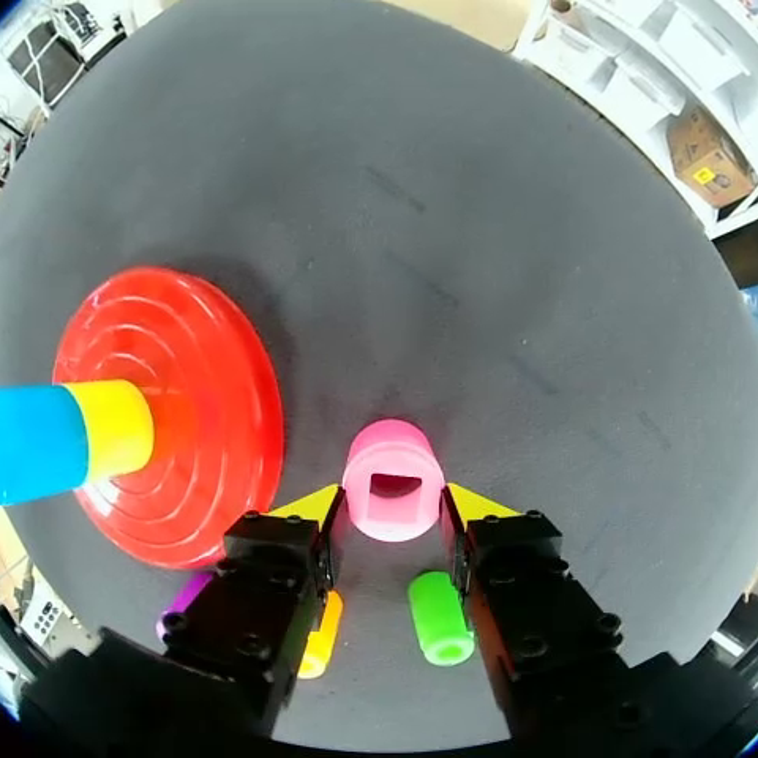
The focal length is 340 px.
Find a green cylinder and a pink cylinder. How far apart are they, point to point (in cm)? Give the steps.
Green cylinder: at (446, 638), depth ≈ 10.9 cm
Pink cylinder: at (392, 477), depth ≈ 10.7 cm
Difference in the image plane ≈ 8.3 cm
Depth difference = 10.9 - 10.7 = 0.2 cm
Distance = √(difference in the image plane² + depth difference²) = √(8.3² + 0.2²) = 8.3 cm
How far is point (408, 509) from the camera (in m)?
0.102
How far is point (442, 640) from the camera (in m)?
0.108
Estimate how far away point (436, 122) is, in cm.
16.8
